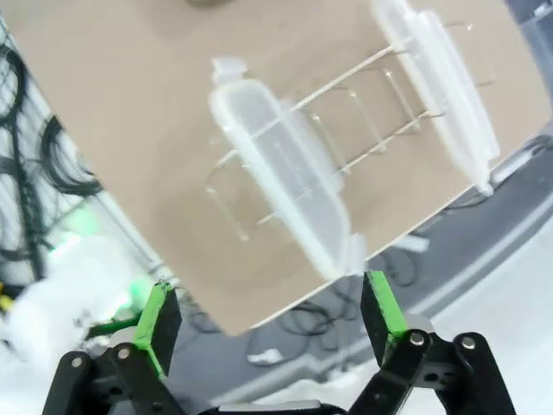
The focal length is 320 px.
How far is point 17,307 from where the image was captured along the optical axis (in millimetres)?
330

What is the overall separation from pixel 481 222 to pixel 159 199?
4.899 feet

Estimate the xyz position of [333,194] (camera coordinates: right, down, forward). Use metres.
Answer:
(0.067, -0.016, 0.380)

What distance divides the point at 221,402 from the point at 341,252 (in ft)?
5.636

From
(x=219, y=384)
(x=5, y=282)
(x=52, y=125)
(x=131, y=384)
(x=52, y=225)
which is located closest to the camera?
(x=131, y=384)

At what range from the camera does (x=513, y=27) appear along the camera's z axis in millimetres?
323

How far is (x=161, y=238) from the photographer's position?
401 millimetres

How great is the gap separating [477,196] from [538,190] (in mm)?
438

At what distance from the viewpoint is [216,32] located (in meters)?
0.336

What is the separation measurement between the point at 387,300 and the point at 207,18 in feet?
1.171

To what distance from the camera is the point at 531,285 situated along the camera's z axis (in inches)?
44.31

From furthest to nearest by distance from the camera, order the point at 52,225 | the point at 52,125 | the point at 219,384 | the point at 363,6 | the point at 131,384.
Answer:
the point at 219,384
the point at 52,225
the point at 52,125
the point at 363,6
the point at 131,384

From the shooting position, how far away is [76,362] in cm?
8.0

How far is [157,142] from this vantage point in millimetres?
369

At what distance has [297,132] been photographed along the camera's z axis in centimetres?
36.4

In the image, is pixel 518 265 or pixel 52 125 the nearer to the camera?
pixel 52 125

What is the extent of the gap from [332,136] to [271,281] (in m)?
0.199

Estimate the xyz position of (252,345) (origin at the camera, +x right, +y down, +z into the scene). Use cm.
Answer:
(-12.0, 67.9, 151.4)

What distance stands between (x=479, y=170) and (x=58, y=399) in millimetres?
288

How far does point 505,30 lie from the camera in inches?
12.80

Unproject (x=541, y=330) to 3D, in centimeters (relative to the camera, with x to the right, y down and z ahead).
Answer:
(105.2, 48.0, 91.6)

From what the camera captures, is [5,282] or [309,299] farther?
[309,299]

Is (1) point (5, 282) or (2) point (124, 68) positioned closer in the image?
(2) point (124, 68)
